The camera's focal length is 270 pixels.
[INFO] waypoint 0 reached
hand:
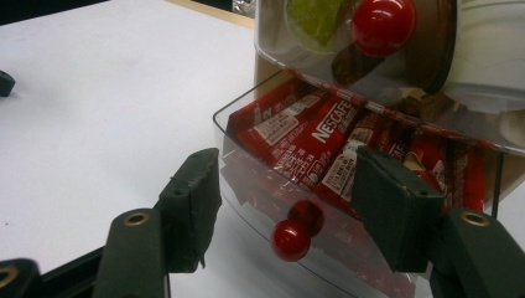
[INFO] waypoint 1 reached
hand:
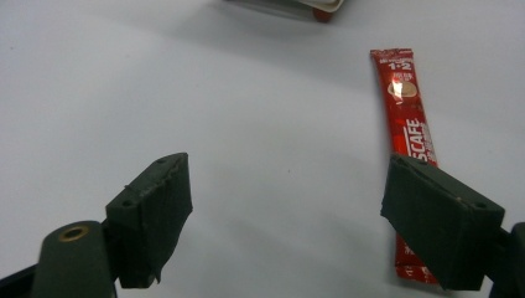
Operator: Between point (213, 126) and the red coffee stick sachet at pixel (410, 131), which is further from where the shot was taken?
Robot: point (213, 126)
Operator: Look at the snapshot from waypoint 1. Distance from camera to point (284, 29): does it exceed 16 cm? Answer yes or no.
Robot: yes
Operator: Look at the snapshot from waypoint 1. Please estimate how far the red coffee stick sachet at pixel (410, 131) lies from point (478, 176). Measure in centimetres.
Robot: ~4.2 cm
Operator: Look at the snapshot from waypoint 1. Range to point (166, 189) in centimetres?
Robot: ~7.5 cm
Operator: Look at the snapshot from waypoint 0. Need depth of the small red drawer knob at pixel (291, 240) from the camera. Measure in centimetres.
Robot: ~10.0 cm
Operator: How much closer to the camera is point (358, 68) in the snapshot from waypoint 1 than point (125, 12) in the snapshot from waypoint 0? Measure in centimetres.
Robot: 24.8 cm
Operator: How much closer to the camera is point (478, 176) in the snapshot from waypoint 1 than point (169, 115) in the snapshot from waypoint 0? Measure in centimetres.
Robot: 12.4 cm
